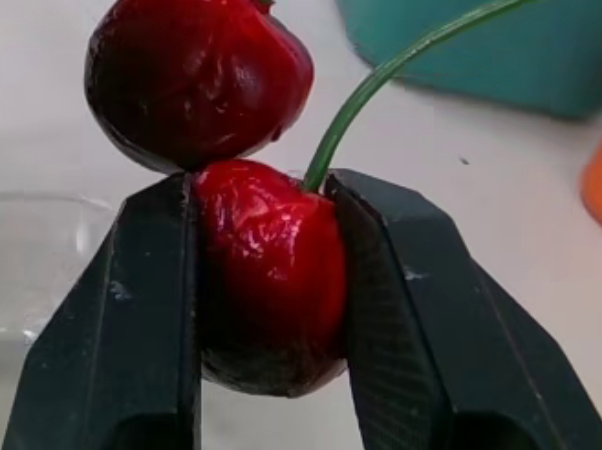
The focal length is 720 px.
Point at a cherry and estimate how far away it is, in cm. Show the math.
Pixel: (196, 79)
Edge pixels: (111, 136), (268, 13)
Span in pixels = √((268 − 111)² + (136 − 13)²) = 199 px
True span ≈ 2.7 cm
Distance = focal length × true span ÷ span in pixels = 720 × 2.7 ÷ 199 = 9.8 cm
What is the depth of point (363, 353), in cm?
7.8
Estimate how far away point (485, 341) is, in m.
0.063
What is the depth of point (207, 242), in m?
0.084
